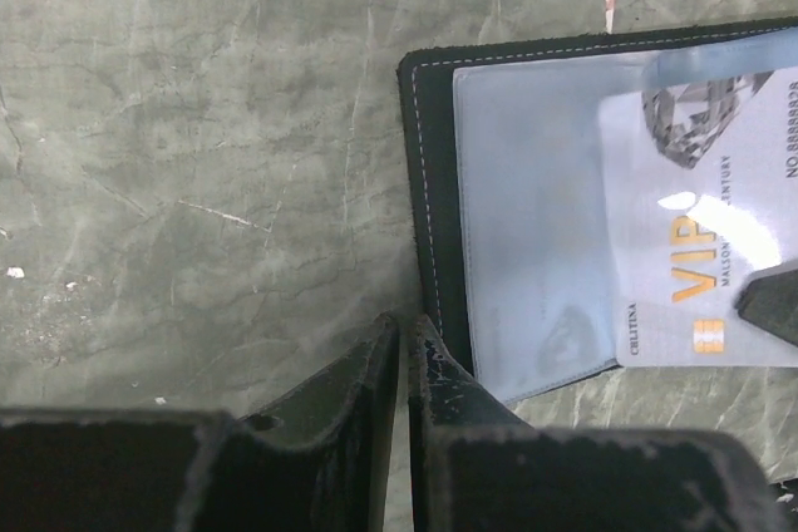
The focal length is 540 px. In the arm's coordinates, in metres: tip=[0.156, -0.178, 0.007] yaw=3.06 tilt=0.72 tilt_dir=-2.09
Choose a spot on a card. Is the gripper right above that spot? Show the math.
Card: pixel (708, 142)
Where the gripper would land: (397, 318)
Offset right in the picture ~ 0.090 m
Offset up in the picture ~ 0.049 m
Picture right, in the arm's axes = (cos(yaw), sin(yaw)) = (cos(3.06), sin(3.06)) = (-0.997, 0.082)
Picture up, in the arm's axes = (-sin(yaw), cos(yaw)) = (-0.082, -0.997)
Move = offset right * picture right + offset up * picture up = 0.090 * (-0.997, 0.082) + 0.049 * (-0.082, -0.997) = (-0.094, -0.041) m
Goal = tip + move = (0.156, -0.178) + (-0.094, -0.041) = (0.062, -0.219) m
Distance to move = sqrt((-0.094)**2 + (-0.041)**2) = 0.103 m
Lined up (within 0.02 m)? 0.103 >= 0.02, so no
